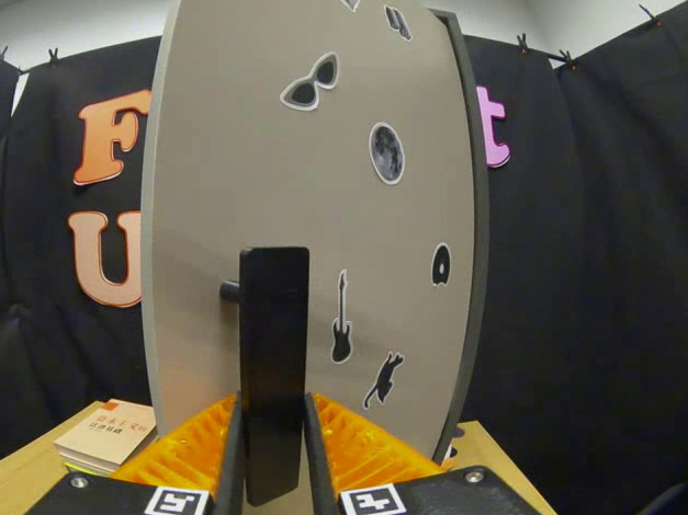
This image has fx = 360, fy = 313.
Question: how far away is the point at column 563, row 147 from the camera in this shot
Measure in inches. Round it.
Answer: Roughly 6 inches.

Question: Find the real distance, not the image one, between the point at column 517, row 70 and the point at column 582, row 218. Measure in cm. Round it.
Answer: Somewhere around 10 centimetres.

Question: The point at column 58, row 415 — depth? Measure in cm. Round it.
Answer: Close to 13 centimetres.

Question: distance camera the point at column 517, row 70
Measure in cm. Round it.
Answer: The point at column 517, row 70 sits about 16 centimetres away.

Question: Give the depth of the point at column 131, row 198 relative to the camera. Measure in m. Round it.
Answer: The depth is 0.14 metres.

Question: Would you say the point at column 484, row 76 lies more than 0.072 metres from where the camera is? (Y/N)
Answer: Y

